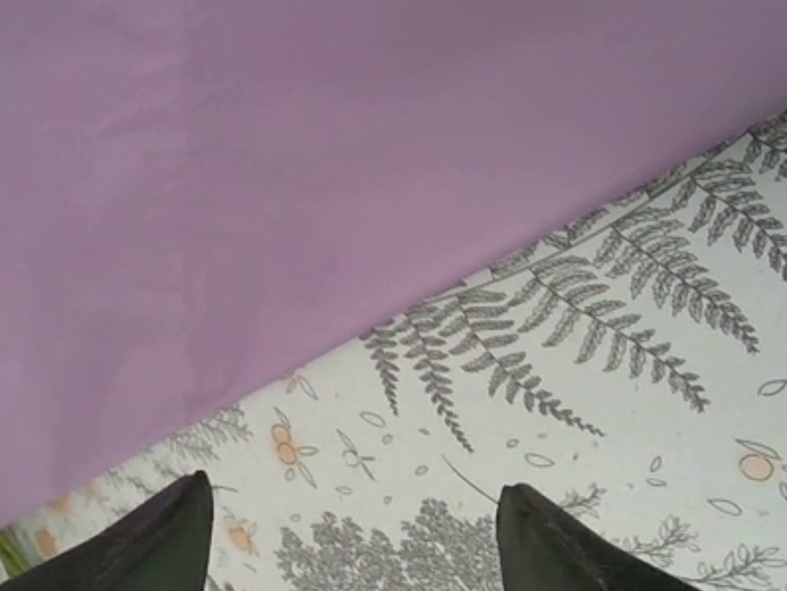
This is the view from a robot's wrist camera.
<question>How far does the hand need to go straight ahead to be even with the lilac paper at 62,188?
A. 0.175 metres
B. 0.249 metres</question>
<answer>A. 0.175 metres</answer>
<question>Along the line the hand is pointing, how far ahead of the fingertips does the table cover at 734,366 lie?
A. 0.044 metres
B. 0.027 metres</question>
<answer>A. 0.044 metres</answer>
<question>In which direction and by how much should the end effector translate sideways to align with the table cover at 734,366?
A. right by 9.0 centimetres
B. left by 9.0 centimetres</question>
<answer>A. right by 9.0 centimetres</answer>
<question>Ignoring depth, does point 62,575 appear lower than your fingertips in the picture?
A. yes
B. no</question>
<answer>A. yes</answer>
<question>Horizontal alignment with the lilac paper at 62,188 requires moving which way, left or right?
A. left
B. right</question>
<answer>A. left</answer>
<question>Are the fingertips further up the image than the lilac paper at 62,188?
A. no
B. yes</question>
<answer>A. no</answer>
